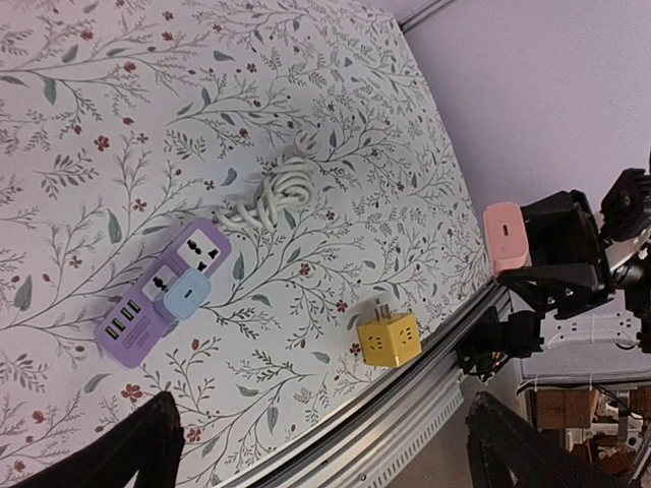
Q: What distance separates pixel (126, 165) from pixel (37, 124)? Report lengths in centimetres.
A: approx. 11.1 centimetres
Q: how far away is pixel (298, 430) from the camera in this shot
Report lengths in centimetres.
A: approx. 37.1 centimetres
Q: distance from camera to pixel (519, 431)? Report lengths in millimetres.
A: approx. 66 millimetres
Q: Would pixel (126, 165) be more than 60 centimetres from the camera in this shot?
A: no
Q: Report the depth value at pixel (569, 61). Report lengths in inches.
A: approx. 21.7 inches
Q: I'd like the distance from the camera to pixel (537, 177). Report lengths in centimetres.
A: approx. 67.6 centimetres
